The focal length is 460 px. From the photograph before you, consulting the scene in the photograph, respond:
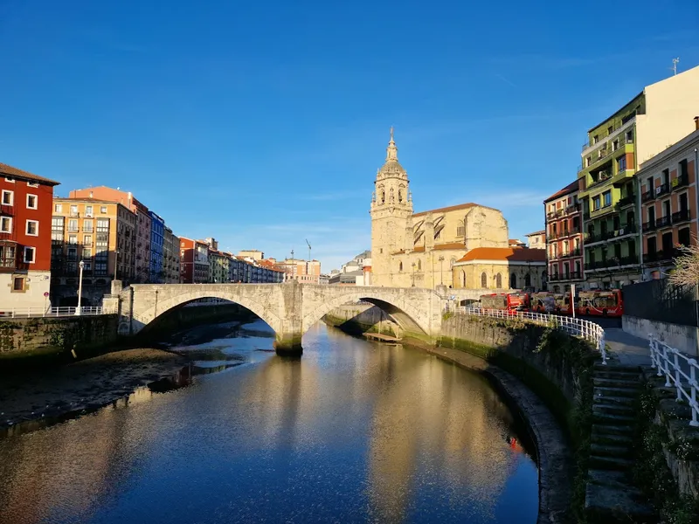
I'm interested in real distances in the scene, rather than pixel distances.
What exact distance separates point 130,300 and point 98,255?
811 inches

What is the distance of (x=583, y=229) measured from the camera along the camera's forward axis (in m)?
47.4

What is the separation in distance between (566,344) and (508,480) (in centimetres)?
821

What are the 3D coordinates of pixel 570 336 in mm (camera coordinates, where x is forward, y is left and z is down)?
(22422, -10805, 3659)

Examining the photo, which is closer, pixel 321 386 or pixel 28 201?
pixel 321 386

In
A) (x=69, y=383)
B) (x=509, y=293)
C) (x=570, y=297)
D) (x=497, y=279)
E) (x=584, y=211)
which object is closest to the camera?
(x=69, y=383)

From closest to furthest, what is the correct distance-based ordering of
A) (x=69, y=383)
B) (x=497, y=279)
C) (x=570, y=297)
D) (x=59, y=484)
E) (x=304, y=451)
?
1. (x=59, y=484)
2. (x=304, y=451)
3. (x=69, y=383)
4. (x=570, y=297)
5. (x=497, y=279)

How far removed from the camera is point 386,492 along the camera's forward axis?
15727mm

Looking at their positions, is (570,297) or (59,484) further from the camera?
(570,297)

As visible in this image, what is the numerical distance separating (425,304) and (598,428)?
4124 centimetres

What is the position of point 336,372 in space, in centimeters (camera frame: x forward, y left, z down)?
(3684, 102, 889)

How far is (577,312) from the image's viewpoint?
1548 inches

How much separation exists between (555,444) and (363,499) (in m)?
7.74

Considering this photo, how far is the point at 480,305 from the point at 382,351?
595 inches

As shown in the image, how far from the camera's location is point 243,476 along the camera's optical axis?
16828mm

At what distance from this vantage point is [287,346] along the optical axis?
4519 centimetres

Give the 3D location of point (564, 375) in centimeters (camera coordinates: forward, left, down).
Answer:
(2116, -995, 523)

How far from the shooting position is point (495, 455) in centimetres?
1872

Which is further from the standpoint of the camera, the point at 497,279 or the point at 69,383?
the point at 497,279

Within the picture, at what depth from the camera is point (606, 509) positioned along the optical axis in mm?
8992

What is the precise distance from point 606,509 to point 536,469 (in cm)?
902

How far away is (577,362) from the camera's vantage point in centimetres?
1839

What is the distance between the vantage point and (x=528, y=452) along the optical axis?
62.5ft
